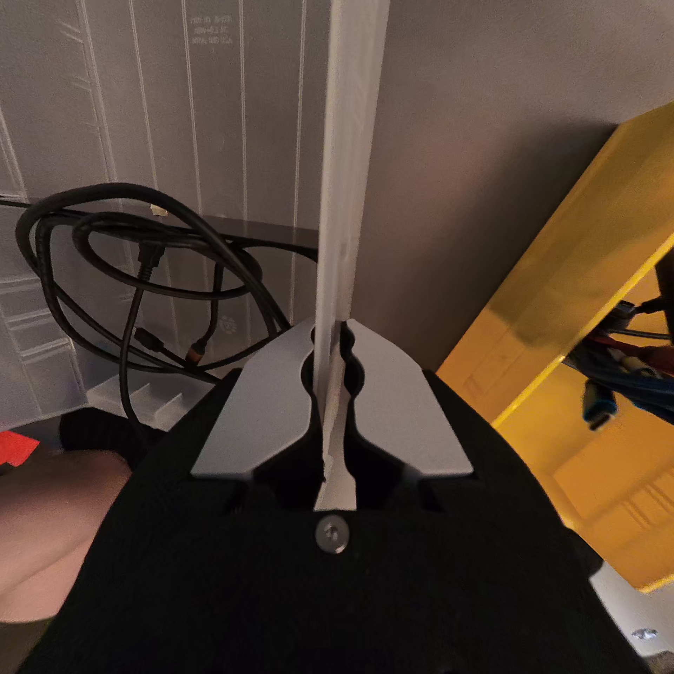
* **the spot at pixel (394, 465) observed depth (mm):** 66
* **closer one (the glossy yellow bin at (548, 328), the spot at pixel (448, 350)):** glossy yellow bin at (548, 328)
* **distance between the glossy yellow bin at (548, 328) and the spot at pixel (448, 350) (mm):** 102
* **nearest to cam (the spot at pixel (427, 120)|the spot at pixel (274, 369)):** spot at pixel (274, 369)
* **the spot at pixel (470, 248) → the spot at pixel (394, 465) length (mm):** 199
